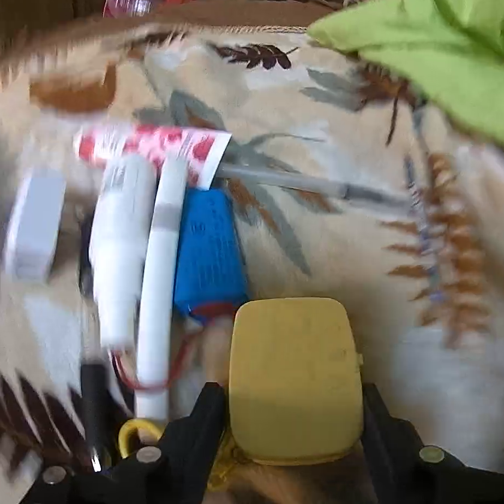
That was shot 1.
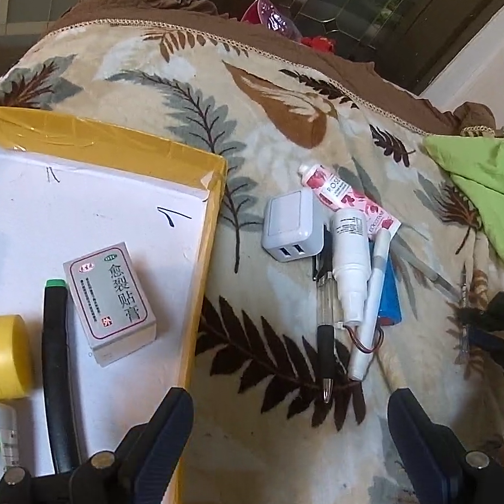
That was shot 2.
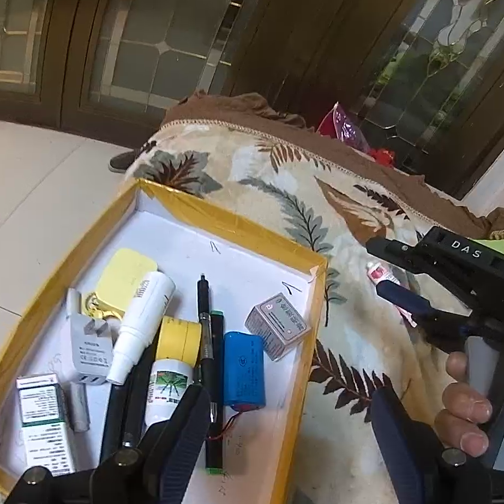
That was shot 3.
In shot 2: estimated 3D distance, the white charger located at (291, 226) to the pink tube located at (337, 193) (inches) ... 3.1
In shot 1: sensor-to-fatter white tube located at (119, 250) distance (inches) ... 4.7
